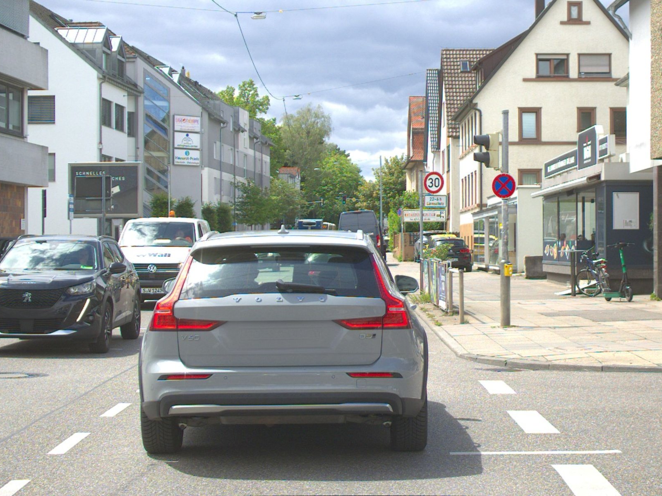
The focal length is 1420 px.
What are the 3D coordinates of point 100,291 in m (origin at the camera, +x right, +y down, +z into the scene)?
(-2.98, 0.56, 18.39)

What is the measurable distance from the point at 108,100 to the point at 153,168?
8.57 meters

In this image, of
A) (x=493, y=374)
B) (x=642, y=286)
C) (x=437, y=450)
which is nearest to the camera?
(x=437, y=450)

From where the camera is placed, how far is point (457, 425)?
10915 mm

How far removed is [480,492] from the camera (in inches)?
317

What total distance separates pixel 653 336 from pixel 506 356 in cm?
345

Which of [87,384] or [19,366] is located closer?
[87,384]

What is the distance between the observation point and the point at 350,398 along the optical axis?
813 centimetres

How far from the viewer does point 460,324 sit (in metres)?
23.7

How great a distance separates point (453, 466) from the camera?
8928 mm

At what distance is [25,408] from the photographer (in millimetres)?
12048

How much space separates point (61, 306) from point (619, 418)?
8.86 metres

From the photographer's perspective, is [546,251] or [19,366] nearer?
[19,366]

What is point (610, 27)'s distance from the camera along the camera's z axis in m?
65.8

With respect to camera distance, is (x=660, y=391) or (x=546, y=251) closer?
(x=660, y=391)

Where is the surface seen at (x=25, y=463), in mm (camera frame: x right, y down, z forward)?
(-1953, 1369, 9099)

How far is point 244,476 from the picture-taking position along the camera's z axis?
855 centimetres

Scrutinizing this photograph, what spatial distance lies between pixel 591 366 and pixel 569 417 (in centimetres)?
437

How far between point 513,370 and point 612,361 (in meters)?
1.20

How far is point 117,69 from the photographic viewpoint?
80.0m

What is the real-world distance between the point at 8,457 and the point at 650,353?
9.42m

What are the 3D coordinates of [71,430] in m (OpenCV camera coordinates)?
(-1.92, 1.34, 10.54)

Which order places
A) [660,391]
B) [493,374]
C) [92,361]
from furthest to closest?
[92,361] > [493,374] > [660,391]
